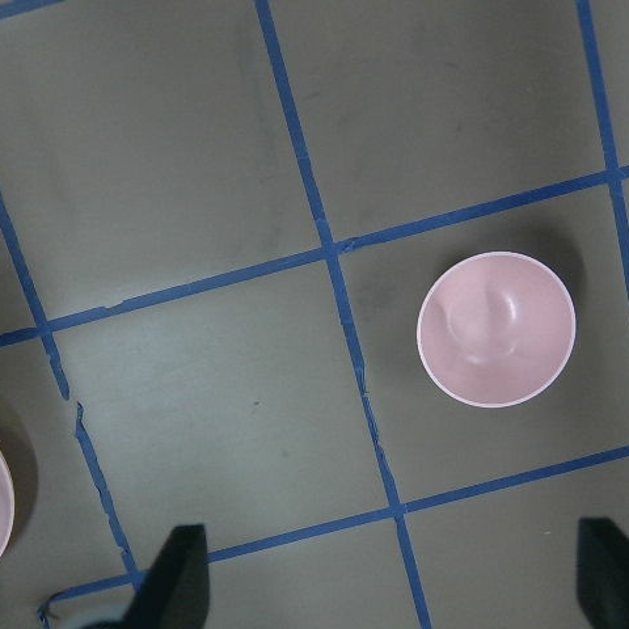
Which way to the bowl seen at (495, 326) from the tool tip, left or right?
Right.
